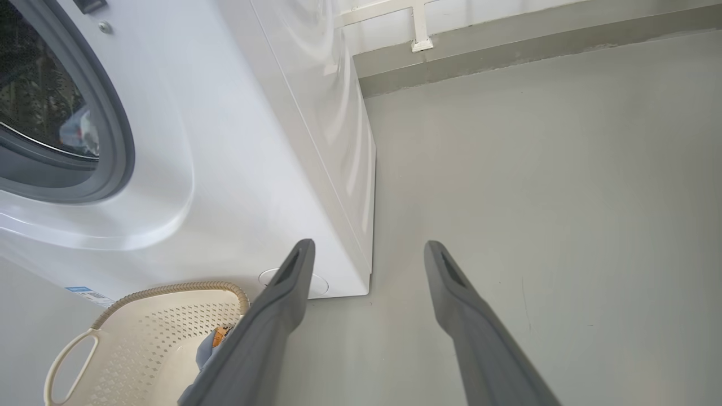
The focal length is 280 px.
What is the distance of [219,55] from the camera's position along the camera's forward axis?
190 mm

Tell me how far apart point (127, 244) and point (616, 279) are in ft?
2.21

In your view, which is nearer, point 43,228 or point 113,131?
point 113,131

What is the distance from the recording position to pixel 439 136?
0.70 metres

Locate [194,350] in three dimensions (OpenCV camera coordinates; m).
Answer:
(-0.287, 0.261, 0.482)

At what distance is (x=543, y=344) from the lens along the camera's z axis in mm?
347

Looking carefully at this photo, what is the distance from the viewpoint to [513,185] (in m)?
0.53

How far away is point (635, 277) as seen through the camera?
365mm

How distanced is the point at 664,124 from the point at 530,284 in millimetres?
464

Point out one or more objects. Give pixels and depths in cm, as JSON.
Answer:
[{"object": "low wall ledge", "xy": [507, 45], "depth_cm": 80.1}]

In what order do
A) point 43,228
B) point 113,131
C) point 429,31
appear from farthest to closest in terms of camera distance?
point 429,31 → point 43,228 → point 113,131

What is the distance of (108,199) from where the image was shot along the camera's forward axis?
1.102 feet

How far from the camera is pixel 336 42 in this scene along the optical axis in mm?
448

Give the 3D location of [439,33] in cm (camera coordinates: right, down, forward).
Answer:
(27.4, -57.0, 95.1)

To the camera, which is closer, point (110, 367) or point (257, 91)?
point (257, 91)

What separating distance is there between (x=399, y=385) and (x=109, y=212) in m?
0.44

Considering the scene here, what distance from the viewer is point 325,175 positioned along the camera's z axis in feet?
1.02

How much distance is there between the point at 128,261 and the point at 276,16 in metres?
0.40
